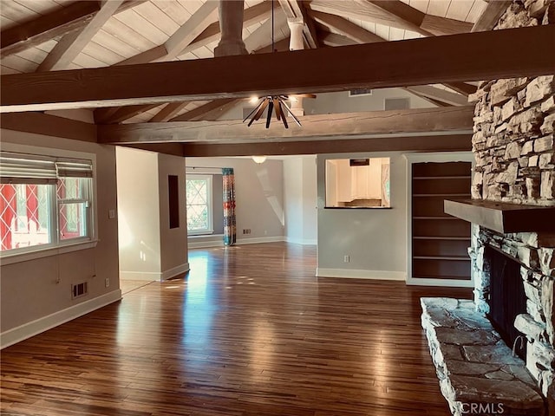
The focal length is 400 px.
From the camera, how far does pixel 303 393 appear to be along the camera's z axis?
307cm

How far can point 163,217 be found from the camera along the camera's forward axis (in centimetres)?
693

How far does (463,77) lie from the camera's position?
207cm

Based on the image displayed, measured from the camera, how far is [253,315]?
4.97 meters

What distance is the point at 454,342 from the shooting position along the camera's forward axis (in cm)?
315

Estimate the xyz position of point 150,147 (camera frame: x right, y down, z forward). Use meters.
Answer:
(-2.07, -0.98, 6.52)

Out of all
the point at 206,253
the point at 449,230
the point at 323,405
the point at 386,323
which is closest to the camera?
the point at 323,405

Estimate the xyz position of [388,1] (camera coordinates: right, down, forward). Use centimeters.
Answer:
(97, -182, 352)

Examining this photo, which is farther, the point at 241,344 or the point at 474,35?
the point at 241,344

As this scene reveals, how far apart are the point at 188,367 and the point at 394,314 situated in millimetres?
2643

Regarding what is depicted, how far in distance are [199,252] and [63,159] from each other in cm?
553

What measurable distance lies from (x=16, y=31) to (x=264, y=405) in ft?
11.9

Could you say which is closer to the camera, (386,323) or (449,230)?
(386,323)

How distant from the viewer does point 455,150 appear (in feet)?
20.9

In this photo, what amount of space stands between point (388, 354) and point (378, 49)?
2788 mm

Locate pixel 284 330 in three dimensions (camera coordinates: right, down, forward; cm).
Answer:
(8, 135, 441)

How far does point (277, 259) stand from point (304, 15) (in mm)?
5532

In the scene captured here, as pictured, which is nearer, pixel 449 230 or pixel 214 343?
pixel 214 343

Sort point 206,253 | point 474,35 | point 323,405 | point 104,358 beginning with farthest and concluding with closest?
point 206,253, point 104,358, point 323,405, point 474,35

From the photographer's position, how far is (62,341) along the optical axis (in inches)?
163

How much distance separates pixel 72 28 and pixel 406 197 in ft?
17.0

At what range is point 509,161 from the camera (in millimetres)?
2951

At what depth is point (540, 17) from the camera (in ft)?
7.61
